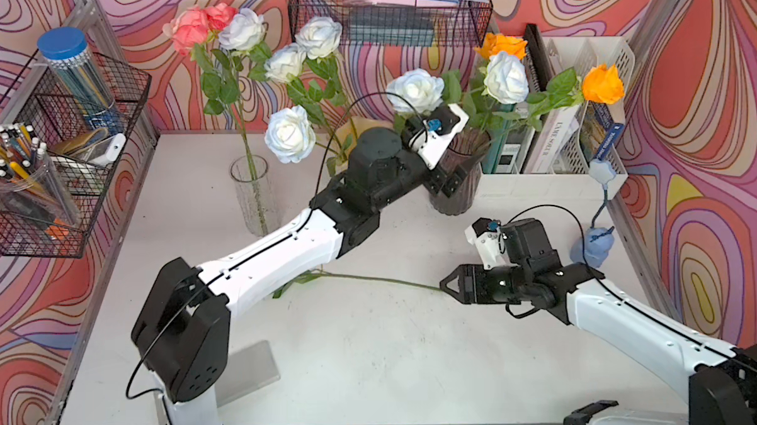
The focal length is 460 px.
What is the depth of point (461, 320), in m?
0.906
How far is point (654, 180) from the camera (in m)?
1.015
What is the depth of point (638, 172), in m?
1.056
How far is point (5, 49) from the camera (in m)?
0.748
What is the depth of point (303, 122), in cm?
69.0
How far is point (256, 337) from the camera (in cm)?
87.9
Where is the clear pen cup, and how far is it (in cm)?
(16, 171), 58.9 cm
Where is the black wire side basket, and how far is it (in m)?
(34, 182), 0.628 m
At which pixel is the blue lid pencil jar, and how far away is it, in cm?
(64, 49), 70.4 cm
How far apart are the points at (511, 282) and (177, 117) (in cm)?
93.0
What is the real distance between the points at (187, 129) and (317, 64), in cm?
60.5
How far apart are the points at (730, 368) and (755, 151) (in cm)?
47.8
